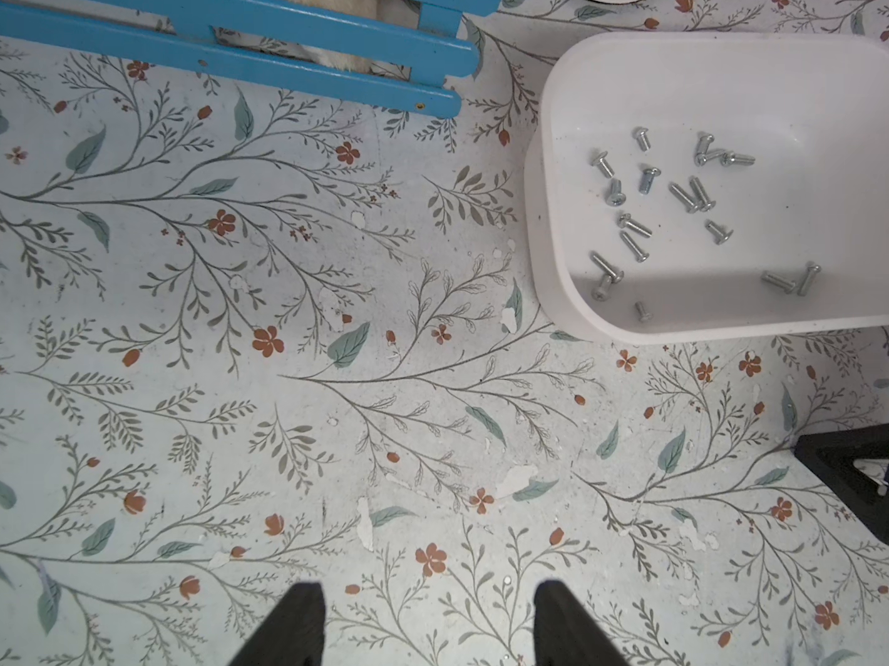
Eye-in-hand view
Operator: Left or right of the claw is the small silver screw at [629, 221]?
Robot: Right.
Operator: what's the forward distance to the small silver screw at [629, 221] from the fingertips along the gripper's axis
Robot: 240 mm.
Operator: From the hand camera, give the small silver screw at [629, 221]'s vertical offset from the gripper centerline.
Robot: Up: 41 mm.
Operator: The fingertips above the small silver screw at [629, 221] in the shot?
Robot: No.
